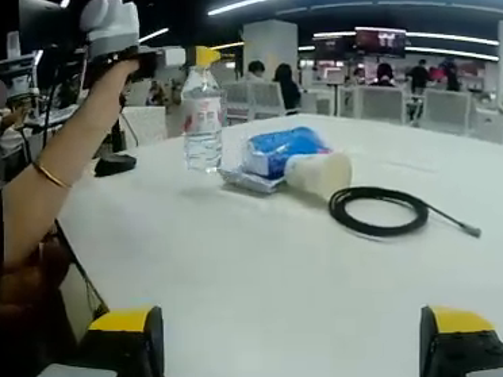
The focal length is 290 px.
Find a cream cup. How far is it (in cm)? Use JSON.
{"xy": [318, 174], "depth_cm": 38.6}
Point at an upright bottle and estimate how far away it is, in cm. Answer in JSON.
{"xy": [202, 126], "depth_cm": 39.6}
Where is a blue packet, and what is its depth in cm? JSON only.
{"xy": [281, 149], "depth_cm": 47.2}
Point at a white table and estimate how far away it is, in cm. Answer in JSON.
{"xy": [273, 287], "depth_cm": 24.3}
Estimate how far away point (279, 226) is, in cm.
34.9
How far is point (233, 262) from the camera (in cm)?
27.6
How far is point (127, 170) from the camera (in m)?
0.558
